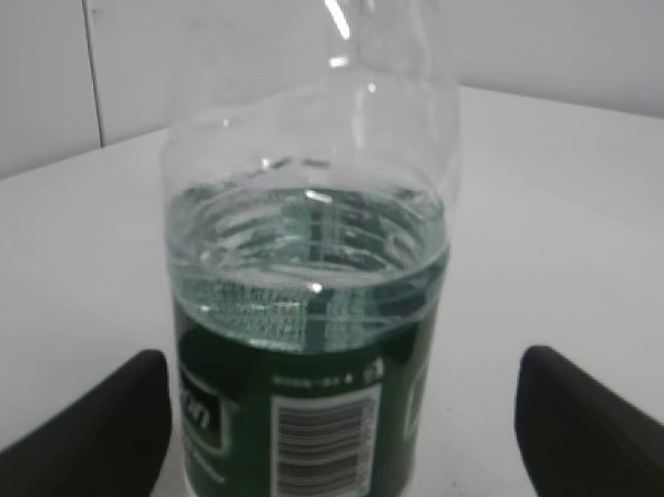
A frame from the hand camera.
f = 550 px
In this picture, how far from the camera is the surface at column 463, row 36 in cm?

64.2 cm

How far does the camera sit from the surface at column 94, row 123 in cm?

38.2 cm

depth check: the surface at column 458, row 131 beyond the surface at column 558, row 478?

yep

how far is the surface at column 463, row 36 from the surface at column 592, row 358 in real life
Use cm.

51.3 cm

